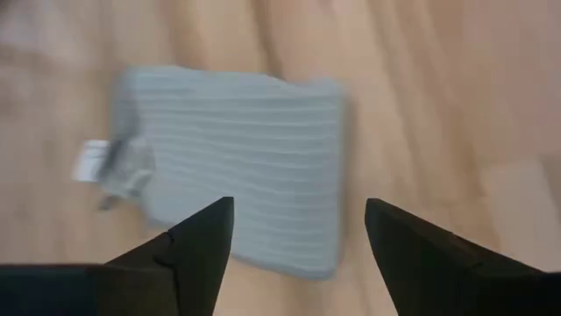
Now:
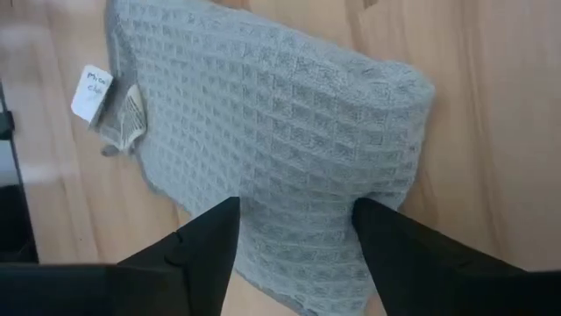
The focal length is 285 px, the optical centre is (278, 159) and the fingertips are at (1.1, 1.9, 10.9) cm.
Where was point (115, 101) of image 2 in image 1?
[118, 156]
